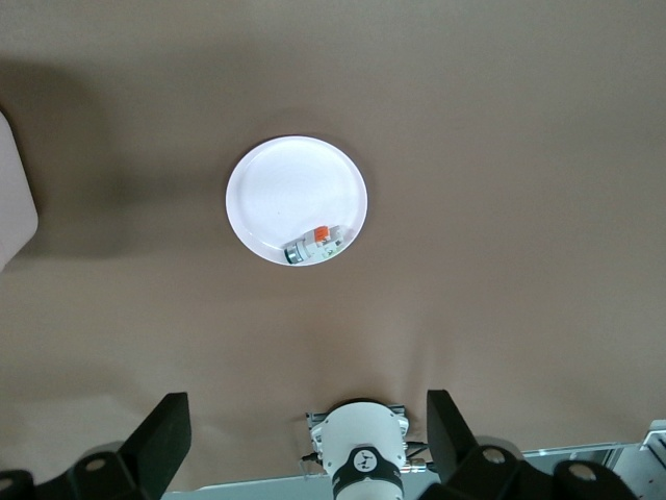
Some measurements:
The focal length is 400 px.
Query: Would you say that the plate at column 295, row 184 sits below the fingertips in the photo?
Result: no
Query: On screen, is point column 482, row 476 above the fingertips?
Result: no
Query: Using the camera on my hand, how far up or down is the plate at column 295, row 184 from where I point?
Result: up 0.104m
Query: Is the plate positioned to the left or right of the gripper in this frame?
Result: left
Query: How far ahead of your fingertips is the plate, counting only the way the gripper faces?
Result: about 0.380m
